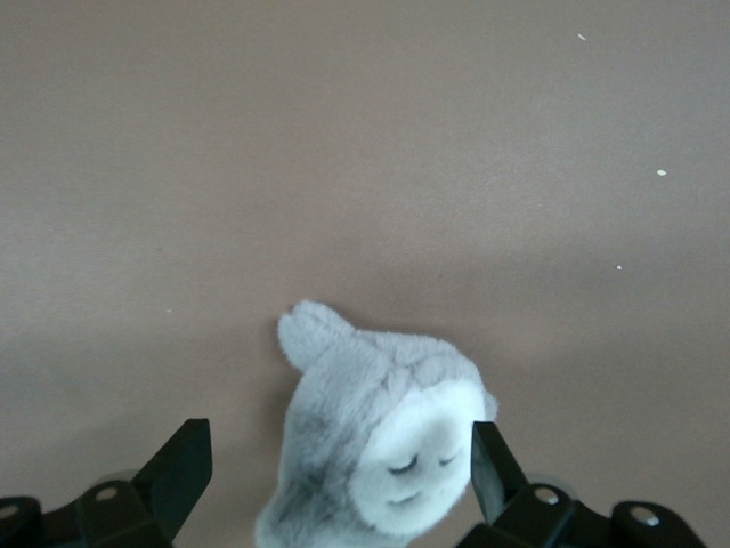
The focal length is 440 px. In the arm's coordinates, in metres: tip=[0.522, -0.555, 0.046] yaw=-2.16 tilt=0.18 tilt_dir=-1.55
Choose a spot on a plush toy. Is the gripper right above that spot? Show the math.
Plush toy: at (383, 451)
Where the gripper would land: (340, 446)
Offset right in the picture: about 0.012 m
Offset up in the picture: about 0.005 m
Picture right, in the arm's axes = (cos(yaw), sin(yaw)) = (cos(-2.16), sin(-2.16)) = (-0.556, -0.831)
Picture up, in the arm's axes = (-sin(yaw), cos(yaw)) = (0.831, -0.556)
Move = offset right * picture right + offset up * picture up = 0.012 * (-0.556, -0.831) + 0.005 * (0.831, -0.556) = (-0.003, -0.013) m
Goal = tip + move = (0.522, -0.555) + (-0.003, -0.013) = (0.519, -0.568) m
Length of the move = sqrt((-0.003)^2 + (-0.013)^2) = 0.013 m
Lined up (within 0.02 m)? 0.013 < 0.02, so yes
